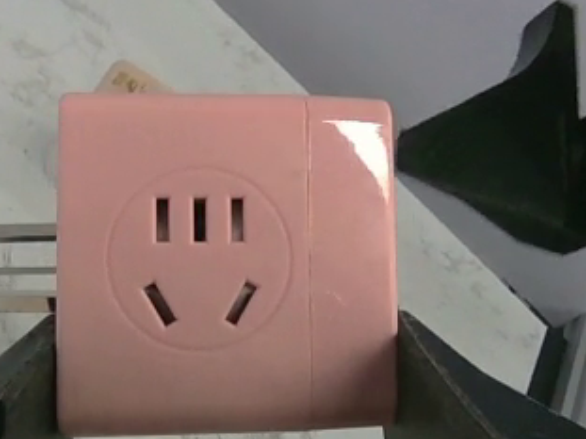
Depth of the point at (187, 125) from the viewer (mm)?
126 millimetres.
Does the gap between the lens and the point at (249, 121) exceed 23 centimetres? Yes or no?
No.
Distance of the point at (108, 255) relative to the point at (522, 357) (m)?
0.610 metres.
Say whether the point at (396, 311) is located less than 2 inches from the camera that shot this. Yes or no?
No.
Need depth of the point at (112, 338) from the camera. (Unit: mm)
119 millimetres.
